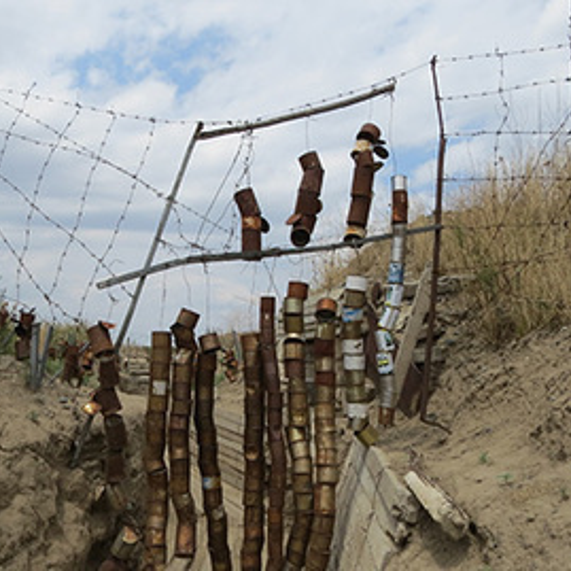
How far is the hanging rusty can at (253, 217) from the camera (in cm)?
439.5
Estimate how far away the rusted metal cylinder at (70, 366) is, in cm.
592.6
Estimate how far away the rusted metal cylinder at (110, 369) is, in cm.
438.7
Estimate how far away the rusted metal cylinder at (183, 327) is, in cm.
432.0
